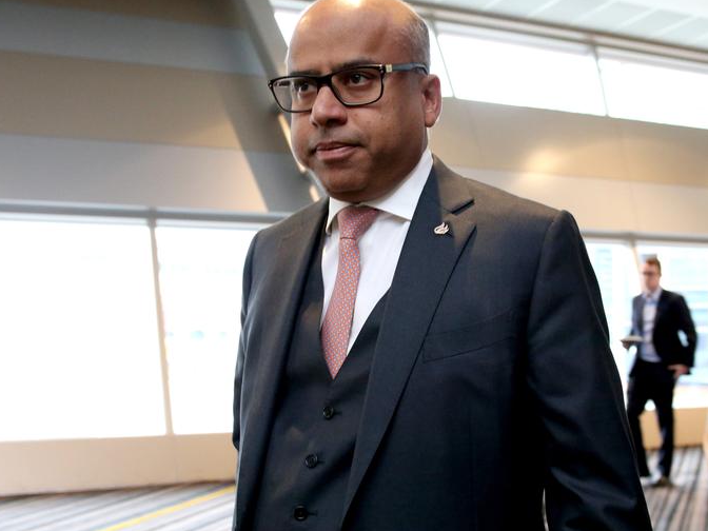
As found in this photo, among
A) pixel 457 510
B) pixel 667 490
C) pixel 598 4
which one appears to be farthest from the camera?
pixel 598 4

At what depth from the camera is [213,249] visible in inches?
287

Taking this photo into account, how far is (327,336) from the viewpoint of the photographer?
1.35 m

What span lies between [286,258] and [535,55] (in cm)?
822

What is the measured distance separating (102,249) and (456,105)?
3.79m

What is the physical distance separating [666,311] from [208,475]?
392cm

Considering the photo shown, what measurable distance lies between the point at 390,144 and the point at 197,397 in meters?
6.16

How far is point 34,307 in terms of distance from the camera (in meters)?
6.76

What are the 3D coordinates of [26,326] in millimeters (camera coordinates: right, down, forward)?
(-2742, 508, 6720)

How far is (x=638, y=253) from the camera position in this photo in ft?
29.8

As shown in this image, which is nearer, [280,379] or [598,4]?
[280,379]

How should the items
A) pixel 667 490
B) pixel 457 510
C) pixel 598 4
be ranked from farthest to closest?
pixel 598 4 > pixel 667 490 > pixel 457 510

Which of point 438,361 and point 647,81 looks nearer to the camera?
point 438,361

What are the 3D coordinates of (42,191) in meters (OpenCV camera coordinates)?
(-2.53, -0.60, 6.50)

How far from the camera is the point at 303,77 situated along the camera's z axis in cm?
132

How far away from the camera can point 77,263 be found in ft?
22.6

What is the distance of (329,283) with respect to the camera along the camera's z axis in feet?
4.72

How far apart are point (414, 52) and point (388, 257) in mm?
346

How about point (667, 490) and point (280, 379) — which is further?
point (667, 490)

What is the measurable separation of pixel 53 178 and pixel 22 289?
992mm

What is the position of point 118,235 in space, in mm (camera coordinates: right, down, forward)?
(-2043, -260, 6964)

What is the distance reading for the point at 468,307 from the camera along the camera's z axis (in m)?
1.24

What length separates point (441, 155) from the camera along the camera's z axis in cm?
794
